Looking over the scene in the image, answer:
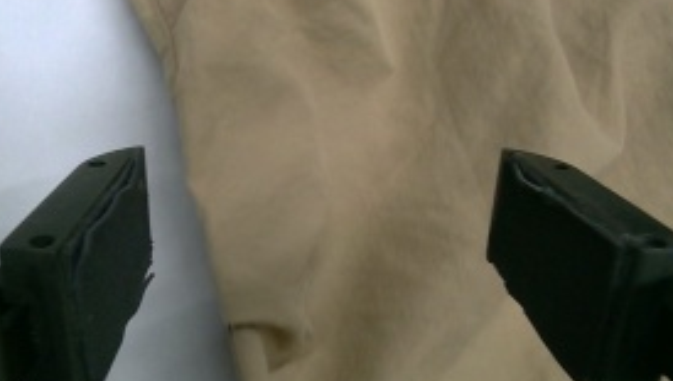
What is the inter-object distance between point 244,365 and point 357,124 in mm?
84

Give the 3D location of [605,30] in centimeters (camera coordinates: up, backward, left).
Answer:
(6.0, -20.8, -10.0)

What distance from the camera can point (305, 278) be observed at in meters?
0.146

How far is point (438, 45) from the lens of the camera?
0.180 metres

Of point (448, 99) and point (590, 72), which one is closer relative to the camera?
point (448, 99)

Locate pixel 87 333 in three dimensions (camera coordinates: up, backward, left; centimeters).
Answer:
(-2.0, -7.2, 3.5)

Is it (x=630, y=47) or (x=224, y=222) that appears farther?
(x=630, y=47)

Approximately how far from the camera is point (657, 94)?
0.690ft

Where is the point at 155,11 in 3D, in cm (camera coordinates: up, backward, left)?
(5.2, -14.8, 5.2)

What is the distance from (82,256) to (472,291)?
12.4cm

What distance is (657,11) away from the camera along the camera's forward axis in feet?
0.701

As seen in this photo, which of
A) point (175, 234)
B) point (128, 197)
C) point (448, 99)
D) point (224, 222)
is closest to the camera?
point (128, 197)

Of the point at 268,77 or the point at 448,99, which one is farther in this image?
the point at 448,99

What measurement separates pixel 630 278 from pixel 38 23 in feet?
0.532

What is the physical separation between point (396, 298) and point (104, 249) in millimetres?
101

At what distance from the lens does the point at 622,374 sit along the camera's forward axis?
0.073 m

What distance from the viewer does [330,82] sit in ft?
0.551

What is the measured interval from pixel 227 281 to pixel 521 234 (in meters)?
0.066

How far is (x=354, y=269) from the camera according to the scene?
0.164m

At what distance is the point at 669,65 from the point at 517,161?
154 mm

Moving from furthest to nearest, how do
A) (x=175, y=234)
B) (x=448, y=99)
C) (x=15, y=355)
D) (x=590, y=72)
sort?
1. (x=590, y=72)
2. (x=448, y=99)
3. (x=175, y=234)
4. (x=15, y=355)

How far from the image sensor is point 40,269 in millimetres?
66

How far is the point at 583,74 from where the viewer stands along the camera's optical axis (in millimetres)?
203
